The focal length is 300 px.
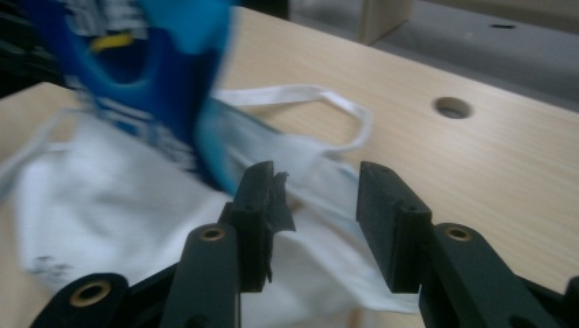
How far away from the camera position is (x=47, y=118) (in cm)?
41.7

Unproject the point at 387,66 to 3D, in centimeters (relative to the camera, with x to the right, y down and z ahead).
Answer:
(15.7, -15.6, 47.5)

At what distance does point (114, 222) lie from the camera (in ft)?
0.953

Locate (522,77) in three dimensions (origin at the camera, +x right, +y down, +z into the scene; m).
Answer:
(1.265, -0.469, 1.597)

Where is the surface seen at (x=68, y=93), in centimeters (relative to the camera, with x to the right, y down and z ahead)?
(-33.9, -10.8, 45.4)

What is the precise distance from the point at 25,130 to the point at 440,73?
60.4 centimetres

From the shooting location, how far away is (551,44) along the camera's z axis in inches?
71.20

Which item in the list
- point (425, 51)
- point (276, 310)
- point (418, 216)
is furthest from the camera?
point (425, 51)

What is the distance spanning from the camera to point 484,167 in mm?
332

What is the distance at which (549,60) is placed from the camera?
1691 millimetres

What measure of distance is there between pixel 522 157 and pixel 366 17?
1.674m

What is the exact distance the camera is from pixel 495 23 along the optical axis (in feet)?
6.549

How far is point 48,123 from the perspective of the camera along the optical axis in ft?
1.323

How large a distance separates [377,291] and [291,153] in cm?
16.1

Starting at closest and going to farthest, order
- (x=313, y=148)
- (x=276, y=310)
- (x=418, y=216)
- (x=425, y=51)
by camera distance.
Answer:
(x=418, y=216) → (x=276, y=310) → (x=313, y=148) → (x=425, y=51)

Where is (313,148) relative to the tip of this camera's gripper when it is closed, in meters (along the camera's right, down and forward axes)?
(0.018, -0.024, 0.221)

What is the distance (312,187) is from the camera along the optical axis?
1.012 ft

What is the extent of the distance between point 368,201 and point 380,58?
45.8 cm

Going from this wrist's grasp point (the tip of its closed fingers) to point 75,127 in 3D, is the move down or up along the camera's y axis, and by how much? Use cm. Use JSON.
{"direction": "up", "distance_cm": 5.4}

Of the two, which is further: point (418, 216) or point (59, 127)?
point (59, 127)

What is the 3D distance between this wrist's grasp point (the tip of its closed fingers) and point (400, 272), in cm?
4.7

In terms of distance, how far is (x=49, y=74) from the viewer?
25.5 cm

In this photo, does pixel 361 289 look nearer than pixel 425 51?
Yes

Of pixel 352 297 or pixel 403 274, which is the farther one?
pixel 352 297

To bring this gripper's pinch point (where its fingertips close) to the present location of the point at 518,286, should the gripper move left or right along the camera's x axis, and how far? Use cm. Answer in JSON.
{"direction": "right", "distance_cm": 3.3}

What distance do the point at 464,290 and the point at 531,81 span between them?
2.027m
